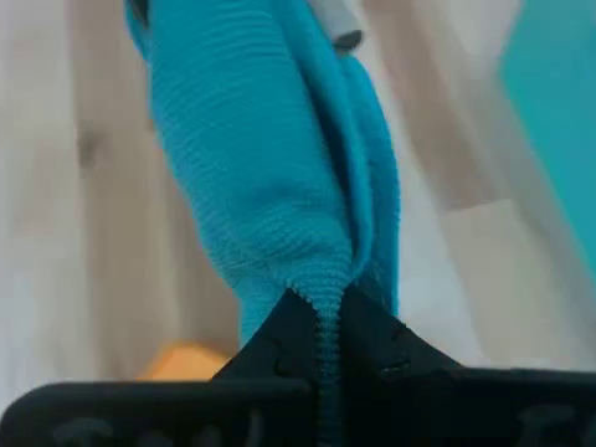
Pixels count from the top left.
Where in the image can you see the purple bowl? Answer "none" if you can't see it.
none
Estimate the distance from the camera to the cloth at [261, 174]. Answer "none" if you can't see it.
The range from the camera to the cloth at [261, 174] is 10.5 cm.
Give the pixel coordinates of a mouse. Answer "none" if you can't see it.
none
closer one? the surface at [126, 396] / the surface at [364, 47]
Between the surface at [126, 396] and the surface at [364, 47], the one closer to the camera is the surface at [126, 396].
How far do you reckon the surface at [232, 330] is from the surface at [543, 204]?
Straight-line distance, the surface at [232, 330] to the surface at [543, 204]: 16.0 cm.
